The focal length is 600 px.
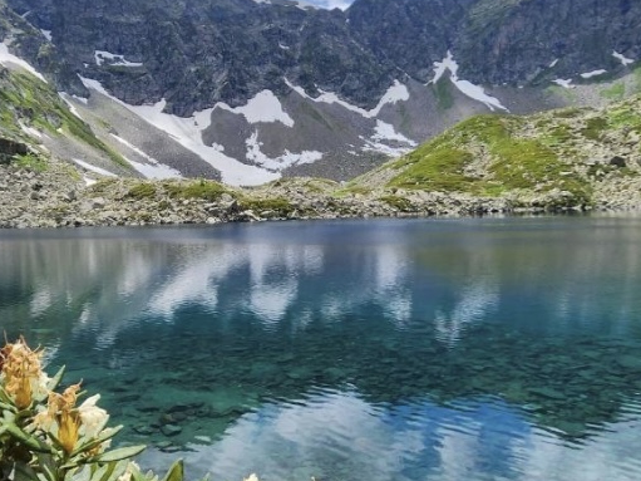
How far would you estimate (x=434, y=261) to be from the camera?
65.2 metres

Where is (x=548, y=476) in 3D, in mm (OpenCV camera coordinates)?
(6483, 6942, 18304)

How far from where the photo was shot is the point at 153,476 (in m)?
4.12

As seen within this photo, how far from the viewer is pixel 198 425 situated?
2181cm

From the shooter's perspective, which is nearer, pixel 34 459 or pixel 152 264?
pixel 34 459

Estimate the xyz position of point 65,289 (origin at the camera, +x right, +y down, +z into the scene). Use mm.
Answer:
(-22465, 4408, 50143)

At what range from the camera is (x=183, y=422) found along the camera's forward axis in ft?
72.2

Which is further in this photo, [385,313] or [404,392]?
[385,313]

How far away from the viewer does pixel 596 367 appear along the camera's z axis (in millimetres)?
28846

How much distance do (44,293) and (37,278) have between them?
31.0 feet

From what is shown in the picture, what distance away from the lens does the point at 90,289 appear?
50037 mm

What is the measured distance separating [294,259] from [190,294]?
23.3 metres

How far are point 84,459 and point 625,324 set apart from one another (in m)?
38.3

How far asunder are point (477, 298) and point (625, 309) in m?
9.08

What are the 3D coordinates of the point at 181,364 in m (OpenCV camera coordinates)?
(-7.11, 6.30, 29.28)

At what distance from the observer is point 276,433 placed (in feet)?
69.0

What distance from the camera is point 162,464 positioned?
58.6ft

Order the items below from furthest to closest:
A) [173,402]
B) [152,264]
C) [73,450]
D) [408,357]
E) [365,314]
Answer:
[152,264], [365,314], [408,357], [173,402], [73,450]

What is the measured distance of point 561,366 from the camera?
29.0 metres

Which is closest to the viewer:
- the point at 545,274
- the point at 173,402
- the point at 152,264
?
the point at 173,402

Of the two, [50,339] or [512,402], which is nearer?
[512,402]

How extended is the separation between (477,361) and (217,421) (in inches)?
536

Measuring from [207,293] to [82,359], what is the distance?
19194 mm
